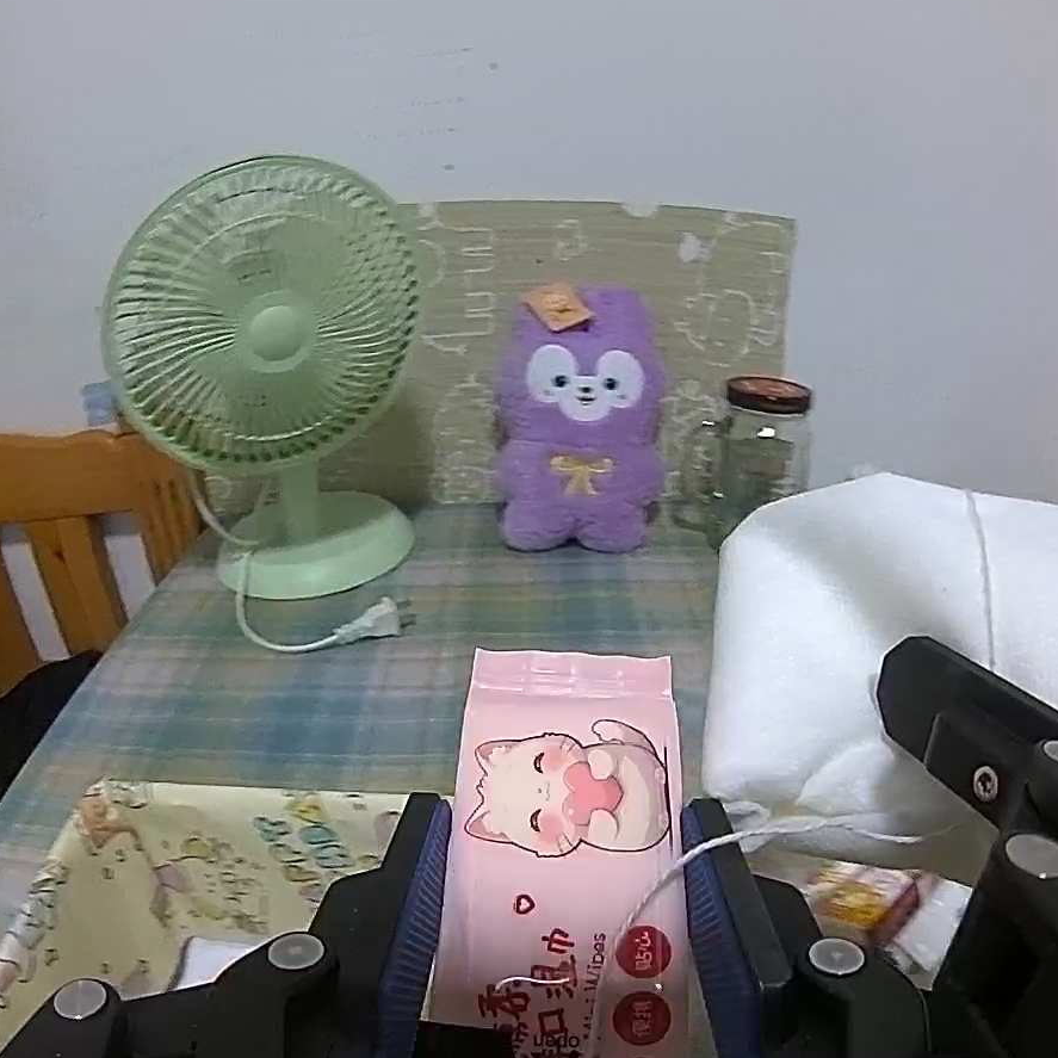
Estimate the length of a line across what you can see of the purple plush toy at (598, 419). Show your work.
Real size ≈ 12.6 cm
Edge pixels: (502, 419), (656, 419)
Size in pixels = 656 - 502 = 154 px
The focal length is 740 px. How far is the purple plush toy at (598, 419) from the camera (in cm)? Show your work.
Depth = focal length * real size / size in pixels = 740 * 12.6 / 154 = 60.5 cm
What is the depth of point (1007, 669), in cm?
10.2
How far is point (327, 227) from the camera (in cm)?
39.4
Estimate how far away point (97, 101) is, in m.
0.451
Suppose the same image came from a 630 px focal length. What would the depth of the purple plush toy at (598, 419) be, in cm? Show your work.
Depth = focal length * real size / size in pixels = 630 * 12.6 / 154 = 51.5 cm
